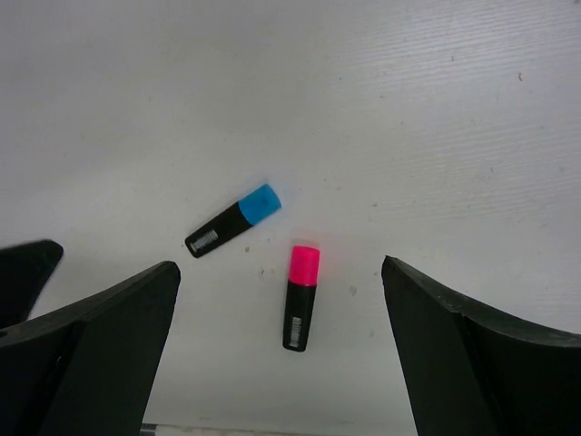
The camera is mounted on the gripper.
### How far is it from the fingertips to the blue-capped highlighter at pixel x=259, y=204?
7.1 in

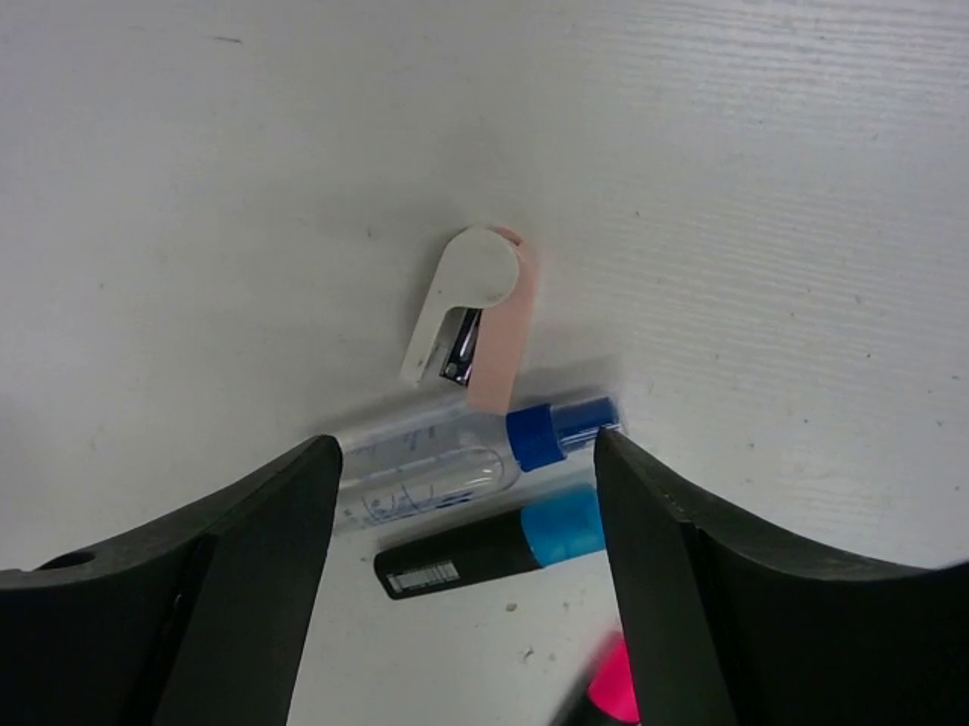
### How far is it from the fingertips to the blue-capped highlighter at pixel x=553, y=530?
4.1 in

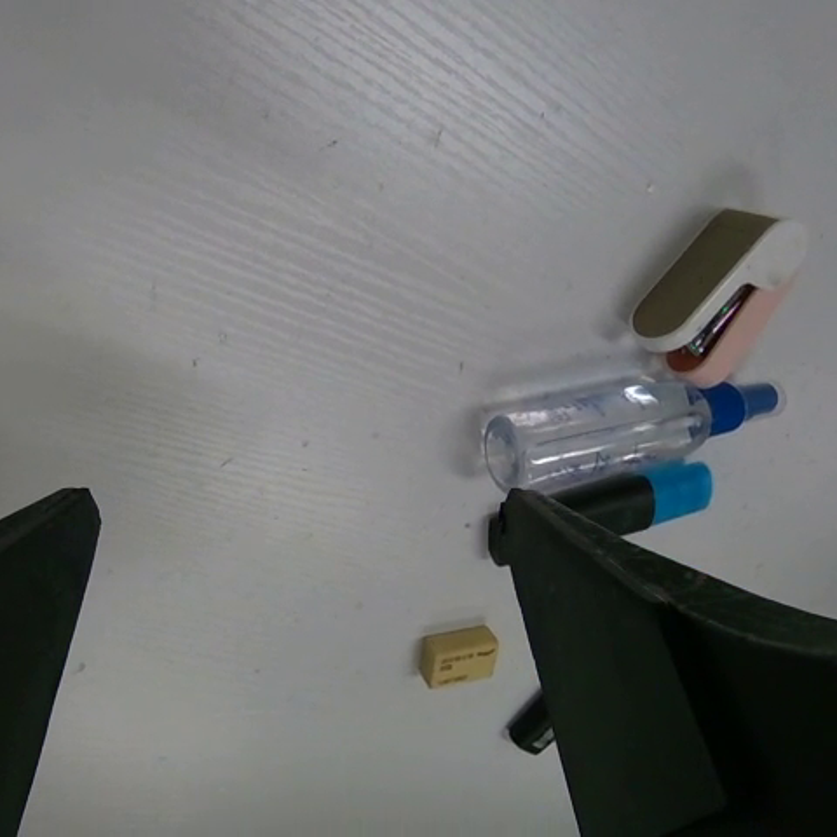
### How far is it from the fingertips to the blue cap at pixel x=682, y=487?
8.8 in

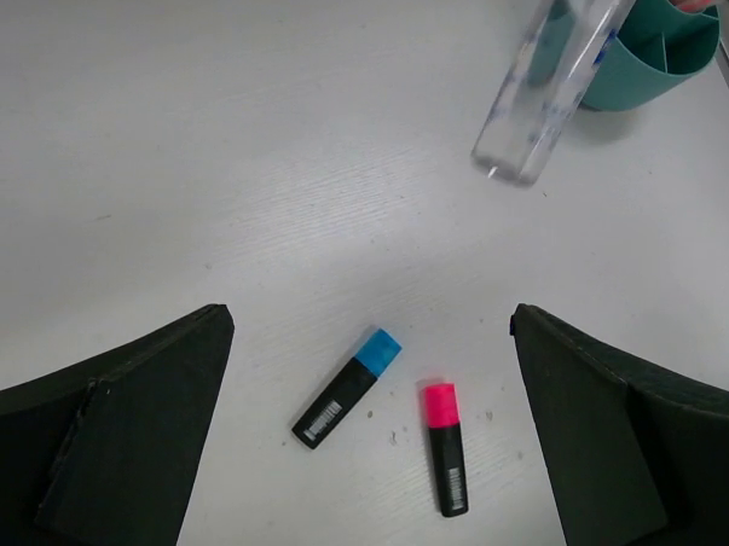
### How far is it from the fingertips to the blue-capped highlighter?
9.2 in

